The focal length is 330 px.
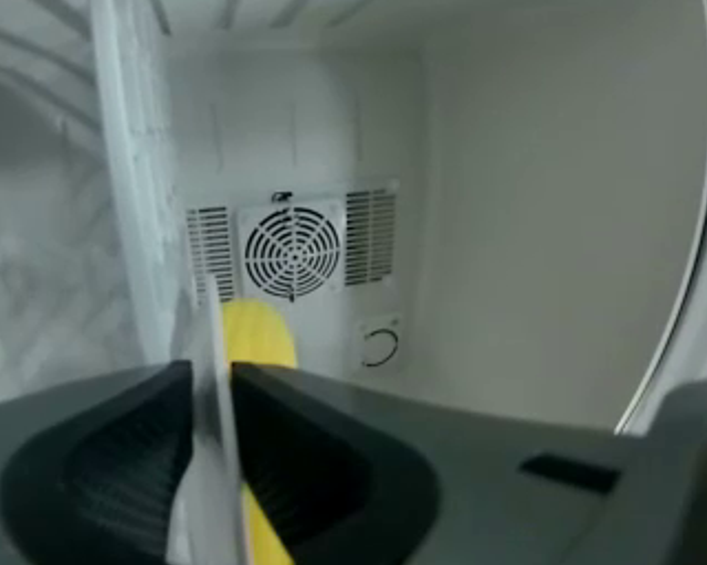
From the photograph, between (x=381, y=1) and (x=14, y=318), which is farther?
(x=14, y=318)

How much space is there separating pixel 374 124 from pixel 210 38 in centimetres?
14.8

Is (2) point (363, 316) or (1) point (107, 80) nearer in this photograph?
(1) point (107, 80)

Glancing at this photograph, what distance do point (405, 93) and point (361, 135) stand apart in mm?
54

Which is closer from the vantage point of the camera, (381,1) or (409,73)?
(381,1)

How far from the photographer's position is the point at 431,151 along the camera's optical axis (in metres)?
0.290

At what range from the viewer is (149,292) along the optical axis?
0.091m

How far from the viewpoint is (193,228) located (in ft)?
0.786

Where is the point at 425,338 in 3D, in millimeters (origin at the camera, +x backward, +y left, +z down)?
(-365, -73, 57)

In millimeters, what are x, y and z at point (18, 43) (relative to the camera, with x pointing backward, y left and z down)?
(-86, 173, -127)

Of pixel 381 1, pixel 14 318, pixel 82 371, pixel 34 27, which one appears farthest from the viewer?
pixel 82 371

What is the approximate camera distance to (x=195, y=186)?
0.226 meters

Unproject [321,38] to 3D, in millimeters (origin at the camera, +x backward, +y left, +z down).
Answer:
(-210, 11, -179)

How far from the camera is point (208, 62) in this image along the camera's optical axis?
0.619 feet

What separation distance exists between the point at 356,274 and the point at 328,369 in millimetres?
110

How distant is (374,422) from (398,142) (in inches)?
9.99

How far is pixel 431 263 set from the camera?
33.5cm

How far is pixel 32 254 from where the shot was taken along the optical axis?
18.7 centimetres

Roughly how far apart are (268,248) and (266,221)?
0.074ft

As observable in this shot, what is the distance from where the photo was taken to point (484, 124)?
0.238m

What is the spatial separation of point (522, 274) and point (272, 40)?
24.4 cm

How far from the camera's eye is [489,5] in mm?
171

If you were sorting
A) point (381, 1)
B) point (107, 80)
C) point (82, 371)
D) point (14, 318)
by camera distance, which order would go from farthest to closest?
point (82, 371) > point (14, 318) > point (381, 1) > point (107, 80)
